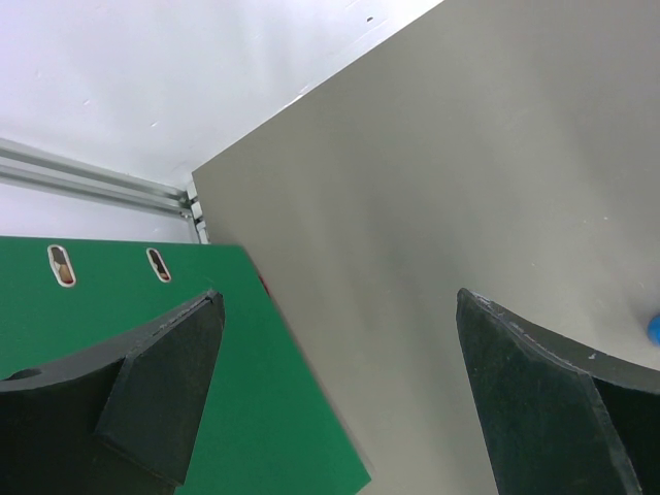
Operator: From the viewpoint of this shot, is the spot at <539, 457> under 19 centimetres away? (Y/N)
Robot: Y
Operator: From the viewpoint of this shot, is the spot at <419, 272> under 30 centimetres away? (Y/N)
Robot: N
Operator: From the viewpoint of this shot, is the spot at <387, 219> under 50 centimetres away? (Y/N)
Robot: Y
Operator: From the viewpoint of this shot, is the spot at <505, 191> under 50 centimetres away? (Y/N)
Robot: Y
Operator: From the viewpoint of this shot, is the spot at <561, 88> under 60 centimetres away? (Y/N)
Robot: Y
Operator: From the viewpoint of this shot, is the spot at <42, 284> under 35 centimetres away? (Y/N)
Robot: Y
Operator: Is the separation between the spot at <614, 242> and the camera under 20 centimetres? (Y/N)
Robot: N
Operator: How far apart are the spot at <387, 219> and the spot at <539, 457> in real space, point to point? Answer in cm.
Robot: ~32.4 centimetres
